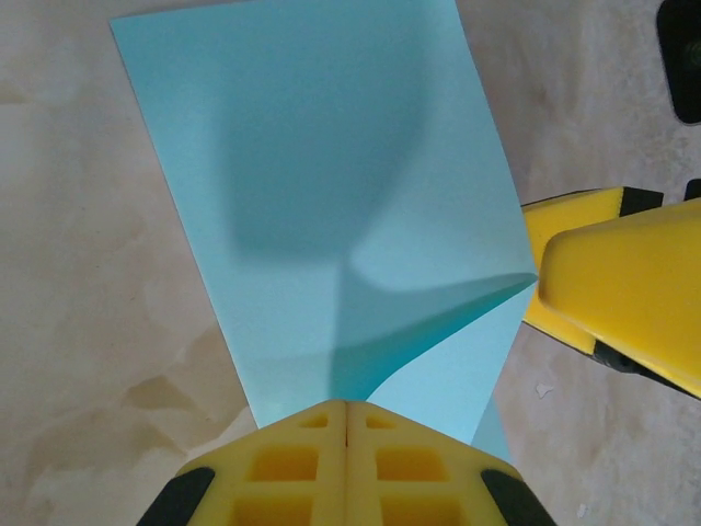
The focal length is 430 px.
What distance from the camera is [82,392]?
0.090m

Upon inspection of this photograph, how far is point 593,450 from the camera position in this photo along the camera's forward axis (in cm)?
23.1

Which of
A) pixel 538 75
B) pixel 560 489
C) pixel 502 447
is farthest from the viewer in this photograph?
pixel 538 75

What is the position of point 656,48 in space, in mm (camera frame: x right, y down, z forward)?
(273, -190, 371)

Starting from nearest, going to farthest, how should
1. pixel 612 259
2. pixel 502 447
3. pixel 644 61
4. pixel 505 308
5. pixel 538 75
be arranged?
pixel 612 259 < pixel 505 308 < pixel 502 447 < pixel 538 75 < pixel 644 61

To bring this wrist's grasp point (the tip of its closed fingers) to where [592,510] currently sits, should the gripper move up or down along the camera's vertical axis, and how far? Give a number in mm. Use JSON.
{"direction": "down", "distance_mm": 94}

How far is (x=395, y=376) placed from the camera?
124mm

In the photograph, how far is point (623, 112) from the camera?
307 millimetres

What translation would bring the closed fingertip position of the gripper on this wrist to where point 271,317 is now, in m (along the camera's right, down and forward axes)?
(-0.020, -0.021, 0.021)

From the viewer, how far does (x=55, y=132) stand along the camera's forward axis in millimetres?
91

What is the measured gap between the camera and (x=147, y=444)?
9.7 cm

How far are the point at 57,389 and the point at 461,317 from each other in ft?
0.334

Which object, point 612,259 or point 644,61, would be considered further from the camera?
point 644,61

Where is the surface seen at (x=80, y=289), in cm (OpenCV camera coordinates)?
(-5.6, 0.5, 9.2)

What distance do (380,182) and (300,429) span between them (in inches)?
2.82

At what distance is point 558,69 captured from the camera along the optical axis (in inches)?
9.71

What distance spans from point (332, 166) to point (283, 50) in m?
0.034

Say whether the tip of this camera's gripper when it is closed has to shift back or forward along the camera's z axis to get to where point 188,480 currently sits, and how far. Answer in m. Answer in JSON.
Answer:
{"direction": "back", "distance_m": 0.032}

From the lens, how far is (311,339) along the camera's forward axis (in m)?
0.116

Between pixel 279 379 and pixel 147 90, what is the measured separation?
0.080m

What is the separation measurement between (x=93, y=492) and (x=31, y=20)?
10.1cm

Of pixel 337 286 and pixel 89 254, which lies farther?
pixel 337 286

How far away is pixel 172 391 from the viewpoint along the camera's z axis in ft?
0.333

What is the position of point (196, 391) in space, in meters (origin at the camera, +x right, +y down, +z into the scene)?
(-0.036, 0.031, 0.105)

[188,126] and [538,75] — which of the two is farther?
[538,75]

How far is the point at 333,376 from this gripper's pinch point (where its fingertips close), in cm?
2.5

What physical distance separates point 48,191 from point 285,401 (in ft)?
0.244
